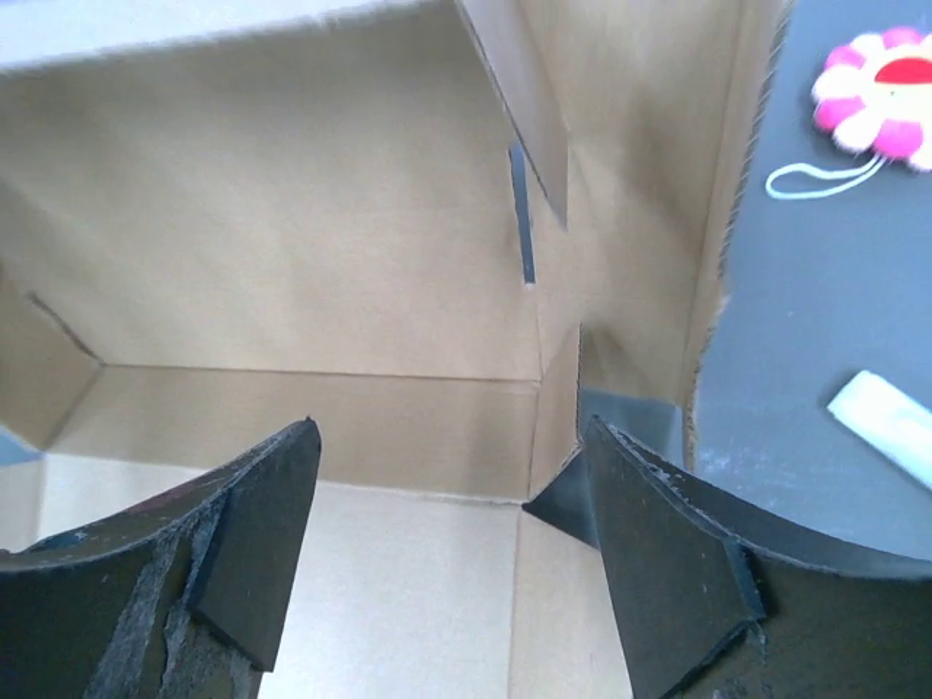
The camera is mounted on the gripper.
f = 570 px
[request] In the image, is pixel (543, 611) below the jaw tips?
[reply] Yes
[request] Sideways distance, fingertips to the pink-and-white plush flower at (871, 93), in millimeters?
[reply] Right: 181 mm
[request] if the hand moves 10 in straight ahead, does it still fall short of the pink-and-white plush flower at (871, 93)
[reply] No
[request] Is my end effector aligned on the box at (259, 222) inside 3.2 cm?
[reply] No
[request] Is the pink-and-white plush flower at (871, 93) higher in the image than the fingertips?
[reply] Yes
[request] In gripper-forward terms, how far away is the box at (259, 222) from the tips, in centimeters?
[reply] Approximately 10 cm
